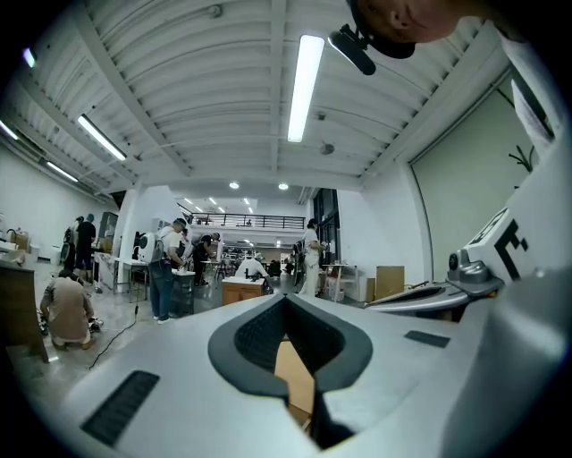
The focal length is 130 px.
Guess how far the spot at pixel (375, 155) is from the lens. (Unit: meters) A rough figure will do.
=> approximately 2.01 m
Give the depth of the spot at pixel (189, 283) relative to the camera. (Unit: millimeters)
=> approximately 1965 mm
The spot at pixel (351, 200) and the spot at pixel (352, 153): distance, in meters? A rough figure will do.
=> approximately 1.45 m
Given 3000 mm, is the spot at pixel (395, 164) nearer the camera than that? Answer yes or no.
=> yes
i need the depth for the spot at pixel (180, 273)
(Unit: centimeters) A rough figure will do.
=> approximately 186 cm
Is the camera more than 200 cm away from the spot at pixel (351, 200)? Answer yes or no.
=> yes
